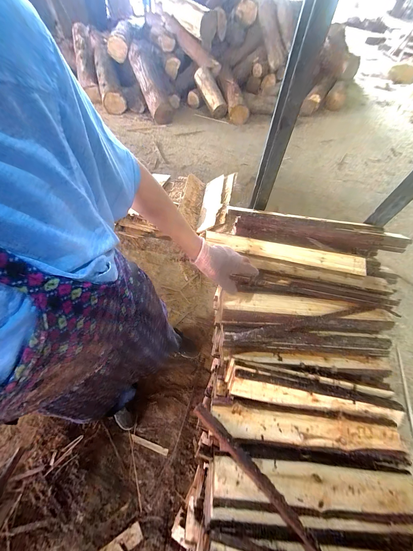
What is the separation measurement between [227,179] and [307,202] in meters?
1.099

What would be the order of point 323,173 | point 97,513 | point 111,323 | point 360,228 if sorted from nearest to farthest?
1. point 111,323
2. point 360,228
3. point 97,513
4. point 323,173

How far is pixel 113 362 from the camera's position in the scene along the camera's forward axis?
46.2 centimetres

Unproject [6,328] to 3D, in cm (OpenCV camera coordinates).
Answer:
(-15.7, 4.2, 16.7)

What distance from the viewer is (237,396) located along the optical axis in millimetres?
555

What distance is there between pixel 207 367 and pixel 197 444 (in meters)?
0.354

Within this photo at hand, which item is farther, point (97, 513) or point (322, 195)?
point (322, 195)

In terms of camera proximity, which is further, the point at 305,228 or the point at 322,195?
the point at 322,195

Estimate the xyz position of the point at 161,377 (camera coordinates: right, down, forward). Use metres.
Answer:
(-0.256, 0.579, 1.208)

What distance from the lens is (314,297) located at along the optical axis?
625 millimetres

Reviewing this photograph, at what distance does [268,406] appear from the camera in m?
0.553

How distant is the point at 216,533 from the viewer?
0.421 metres

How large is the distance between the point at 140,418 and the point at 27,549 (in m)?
0.573

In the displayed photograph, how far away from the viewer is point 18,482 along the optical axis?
929mm

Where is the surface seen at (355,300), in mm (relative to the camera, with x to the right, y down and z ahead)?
(421, 72, 605)

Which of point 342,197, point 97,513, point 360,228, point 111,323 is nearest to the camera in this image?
point 111,323

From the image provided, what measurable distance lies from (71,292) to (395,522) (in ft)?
2.530

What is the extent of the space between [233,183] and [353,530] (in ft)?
5.263

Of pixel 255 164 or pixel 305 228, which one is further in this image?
pixel 255 164

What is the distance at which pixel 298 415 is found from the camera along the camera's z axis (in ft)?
1.775

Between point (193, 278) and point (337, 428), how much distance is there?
116.5 cm

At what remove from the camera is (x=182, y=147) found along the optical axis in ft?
8.119

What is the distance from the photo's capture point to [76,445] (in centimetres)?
98.9
